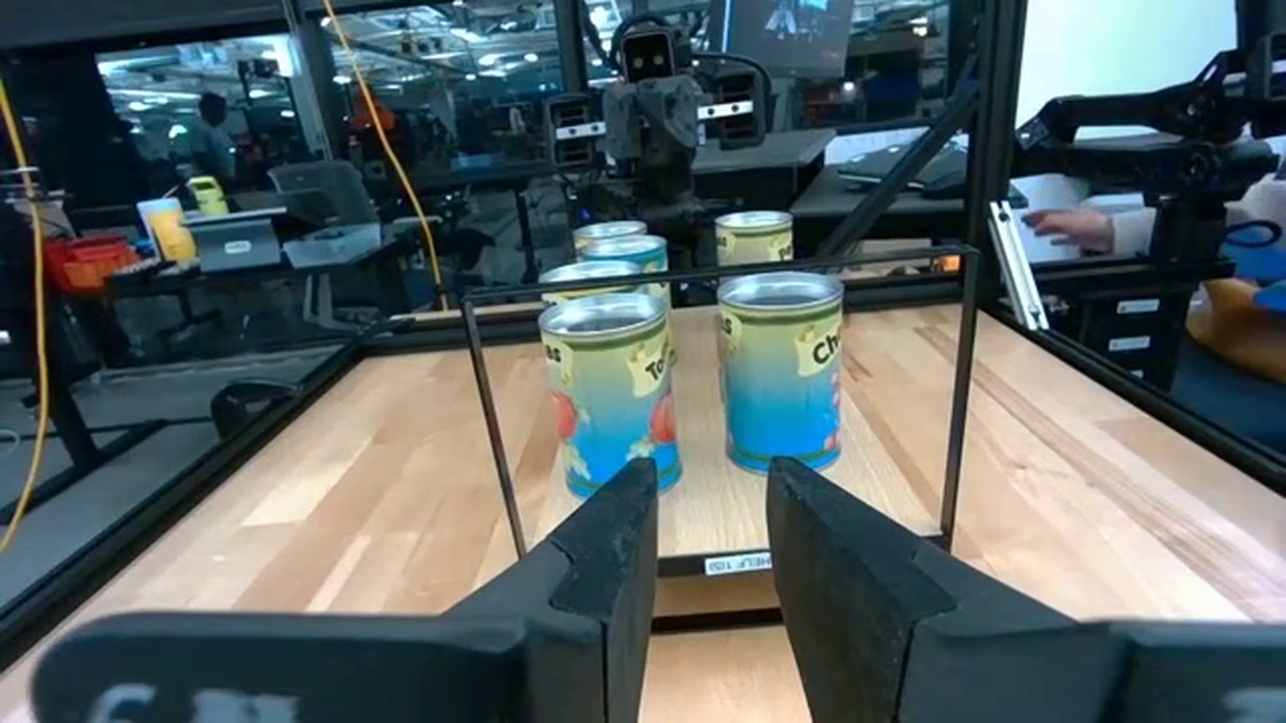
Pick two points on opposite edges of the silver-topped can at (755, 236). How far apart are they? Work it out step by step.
Physical size ≈ 6.6 cm
Endpoints: (718, 240), (792, 234)
Apparent size = √((792 − 718)² + (240 − 234)²) = 74 px
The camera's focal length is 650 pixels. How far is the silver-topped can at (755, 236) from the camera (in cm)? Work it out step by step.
Distance = focal length × physical size ÷ apparent size = 650 × 6.6 ÷ 74 = 58.0 cm
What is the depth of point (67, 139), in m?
2.847
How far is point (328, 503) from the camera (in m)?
0.470
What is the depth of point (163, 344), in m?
3.477
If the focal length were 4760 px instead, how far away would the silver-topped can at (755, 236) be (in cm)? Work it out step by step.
Distance = focal length × physical size ÷ apparent size = 4760 × 6.6 ÷ 74 = 424.5 cm
